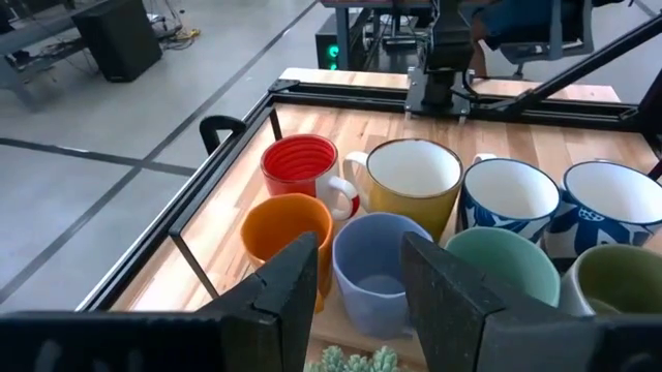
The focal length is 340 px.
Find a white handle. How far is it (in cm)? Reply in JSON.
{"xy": [357, 156], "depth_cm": 37.5}
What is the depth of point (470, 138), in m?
0.629
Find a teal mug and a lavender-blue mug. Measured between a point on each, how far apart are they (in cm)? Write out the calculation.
Teal mug: pixel (502, 253), depth ≈ 29.4 cm
Lavender-blue mug: pixel (368, 239), depth ≈ 32.0 cm
Gap in the image plane ≈ 11.6 cm
Depth gap = 32.0 - 29.4 = 2.6 cm
Total distance = √(gap in the image plane² + depth gap²) = √(11.6² + 2.6²) = 11.9 cm
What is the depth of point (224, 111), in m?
2.565
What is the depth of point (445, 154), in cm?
34.1
